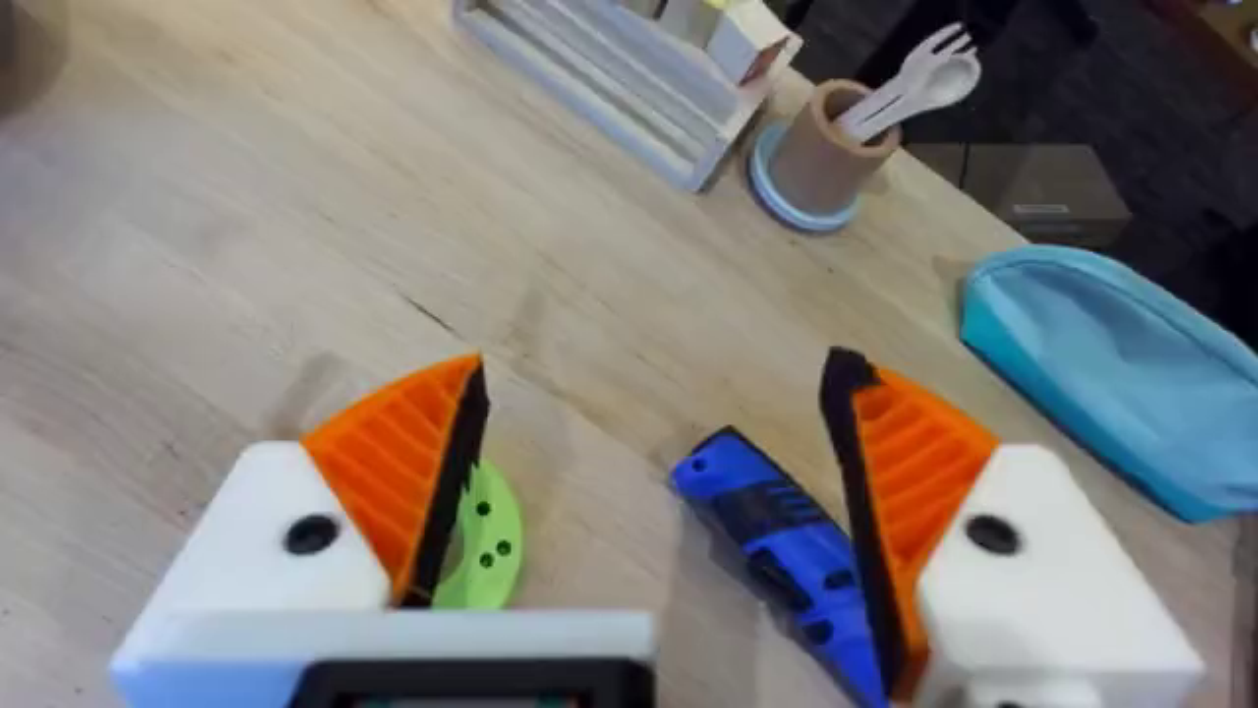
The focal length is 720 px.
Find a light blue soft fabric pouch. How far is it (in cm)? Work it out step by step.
Pixel: (1111, 374)
Opposite edges: (1076, 440), (1182, 301)
Apparent size = sqrt((1182 - 1076)**2 + (440 - 301)**2) = 175 px
Physical size ~ 10.7 cm
Depth = focal length * physical size / apparent size = 720 * 10.7 / 175 = 44.0 cm
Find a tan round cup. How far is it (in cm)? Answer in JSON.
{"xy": [816, 166], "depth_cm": 42.0}
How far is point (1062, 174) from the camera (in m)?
1.708
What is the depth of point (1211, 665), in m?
0.436
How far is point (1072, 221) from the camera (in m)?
1.680
